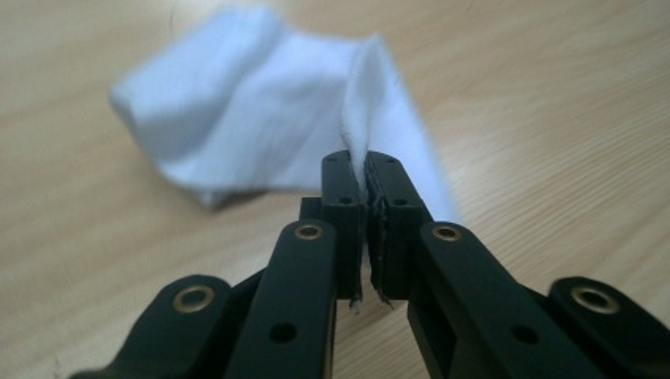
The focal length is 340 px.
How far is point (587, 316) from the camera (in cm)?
5.5
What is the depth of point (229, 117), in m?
0.145
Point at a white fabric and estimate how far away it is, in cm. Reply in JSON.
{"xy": [261, 97], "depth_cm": 15.0}
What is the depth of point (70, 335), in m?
0.125
